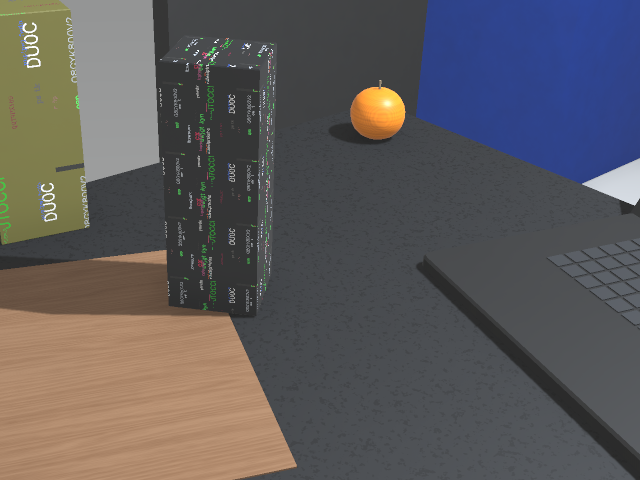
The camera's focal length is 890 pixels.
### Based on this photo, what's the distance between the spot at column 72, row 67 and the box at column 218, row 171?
Around 18.9 cm, point to point.

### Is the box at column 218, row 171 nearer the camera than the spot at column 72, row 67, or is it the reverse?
That would be the box at column 218, row 171.

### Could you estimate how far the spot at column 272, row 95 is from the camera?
I'd say 66.0 cm.

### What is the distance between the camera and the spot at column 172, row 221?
I'd say 66.2 cm.

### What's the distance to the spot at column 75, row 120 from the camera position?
About 75.8 cm.

